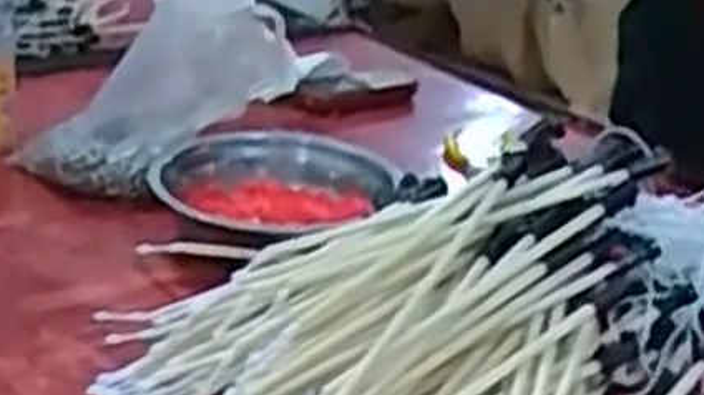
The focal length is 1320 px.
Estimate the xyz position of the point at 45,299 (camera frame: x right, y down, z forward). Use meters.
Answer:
(-0.186, 0.062, 0.790)

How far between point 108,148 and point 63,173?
0.037 meters

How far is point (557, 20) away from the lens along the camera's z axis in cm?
182.3

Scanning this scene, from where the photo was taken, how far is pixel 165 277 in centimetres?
82.9

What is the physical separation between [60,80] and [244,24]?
24.1cm

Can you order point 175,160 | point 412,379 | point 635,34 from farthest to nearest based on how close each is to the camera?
point 635,34 → point 175,160 → point 412,379

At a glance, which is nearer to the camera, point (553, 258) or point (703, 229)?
point (553, 258)

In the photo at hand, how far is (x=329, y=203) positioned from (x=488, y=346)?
322mm

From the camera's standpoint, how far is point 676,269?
0.720 meters

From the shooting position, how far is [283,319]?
0.661 m

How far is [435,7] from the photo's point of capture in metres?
2.173

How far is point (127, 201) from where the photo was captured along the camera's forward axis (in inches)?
37.51

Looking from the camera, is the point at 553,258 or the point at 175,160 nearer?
the point at 553,258

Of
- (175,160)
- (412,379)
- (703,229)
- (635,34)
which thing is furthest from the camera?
(635,34)

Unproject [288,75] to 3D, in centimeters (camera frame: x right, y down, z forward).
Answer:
(-5.6, -10.6, 116.1)

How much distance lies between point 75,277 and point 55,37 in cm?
45.5

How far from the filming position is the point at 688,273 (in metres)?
0.725

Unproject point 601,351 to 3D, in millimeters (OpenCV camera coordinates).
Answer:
(119, 74, 652)

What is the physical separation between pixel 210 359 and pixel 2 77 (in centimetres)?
44.8

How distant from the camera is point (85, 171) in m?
0.929

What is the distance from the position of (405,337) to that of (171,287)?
0.251 m

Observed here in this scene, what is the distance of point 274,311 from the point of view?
0.663 metres
